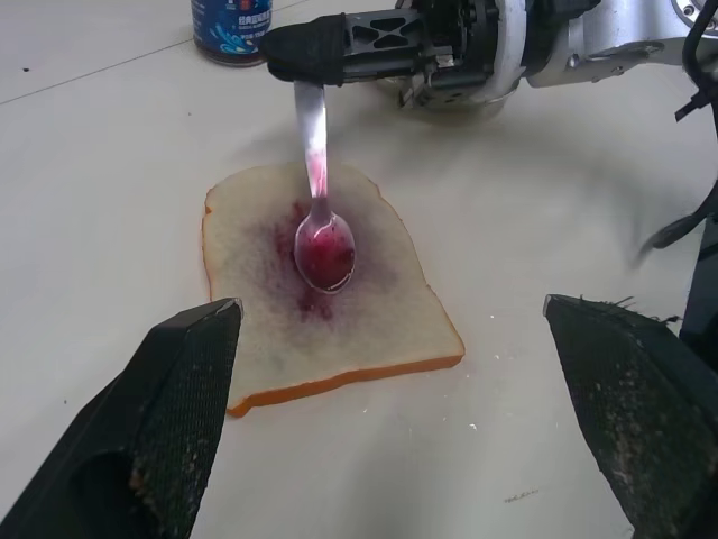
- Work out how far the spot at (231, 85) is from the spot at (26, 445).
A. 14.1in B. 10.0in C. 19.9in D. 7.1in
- B. 10.0in
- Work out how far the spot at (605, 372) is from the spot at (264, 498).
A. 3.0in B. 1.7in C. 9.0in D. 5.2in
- D. 5.2in
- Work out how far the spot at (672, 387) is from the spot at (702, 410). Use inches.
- 0.2in
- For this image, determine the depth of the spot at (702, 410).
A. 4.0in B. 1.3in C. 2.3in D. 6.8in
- C. 2.3in
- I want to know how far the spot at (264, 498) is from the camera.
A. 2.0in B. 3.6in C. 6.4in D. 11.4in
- C. 6.4in
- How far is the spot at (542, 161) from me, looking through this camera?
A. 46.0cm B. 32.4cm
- B. 32.4cm
